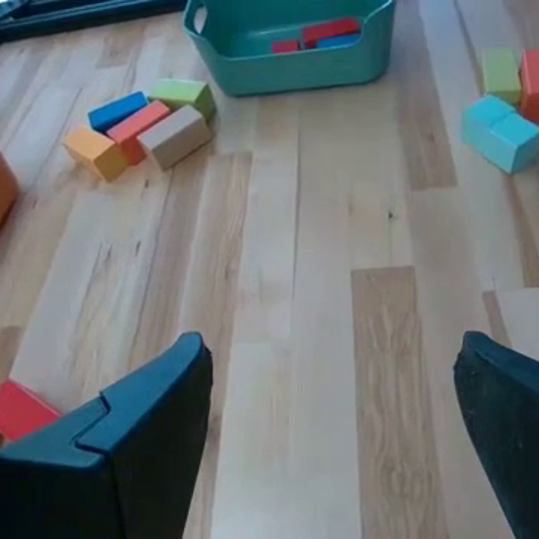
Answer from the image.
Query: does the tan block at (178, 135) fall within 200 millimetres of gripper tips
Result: nope
